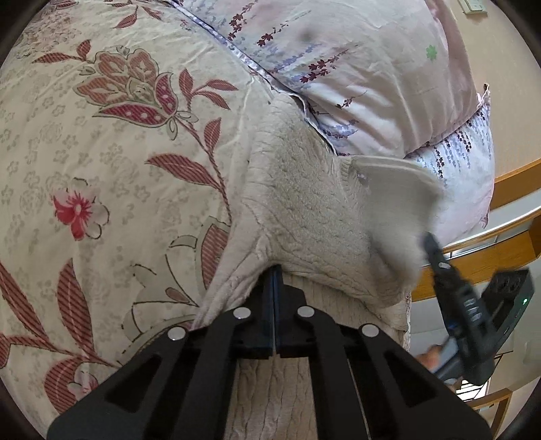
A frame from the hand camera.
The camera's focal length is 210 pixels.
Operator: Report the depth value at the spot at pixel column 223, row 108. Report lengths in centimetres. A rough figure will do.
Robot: 14
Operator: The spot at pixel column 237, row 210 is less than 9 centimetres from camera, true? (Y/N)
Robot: N
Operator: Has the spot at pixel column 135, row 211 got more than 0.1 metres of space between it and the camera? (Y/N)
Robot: N
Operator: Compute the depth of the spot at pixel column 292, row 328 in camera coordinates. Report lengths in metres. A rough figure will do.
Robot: 0.07
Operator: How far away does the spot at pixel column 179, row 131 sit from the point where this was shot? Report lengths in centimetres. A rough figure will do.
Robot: 11
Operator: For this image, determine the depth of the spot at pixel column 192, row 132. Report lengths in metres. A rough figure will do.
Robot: 0.12
